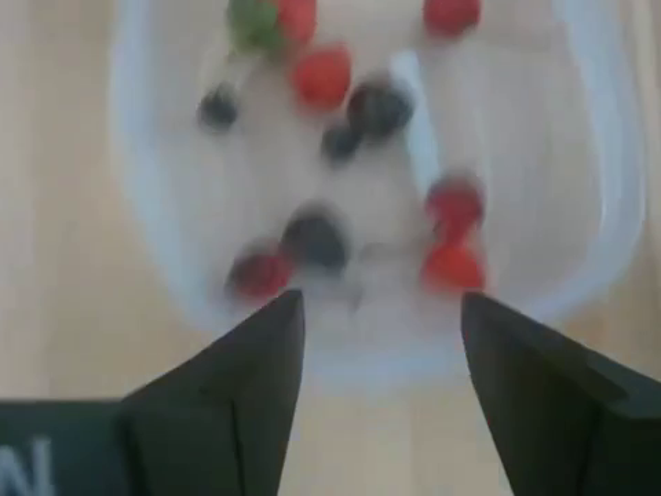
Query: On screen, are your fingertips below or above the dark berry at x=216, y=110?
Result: Below.
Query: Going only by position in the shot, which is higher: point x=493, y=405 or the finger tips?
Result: The finger tips.
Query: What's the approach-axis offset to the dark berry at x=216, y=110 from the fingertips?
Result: 0.095m.
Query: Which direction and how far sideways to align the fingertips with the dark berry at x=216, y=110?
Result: Left by 0.064m.
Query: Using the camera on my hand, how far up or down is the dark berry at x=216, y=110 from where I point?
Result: Up by 0.044m.
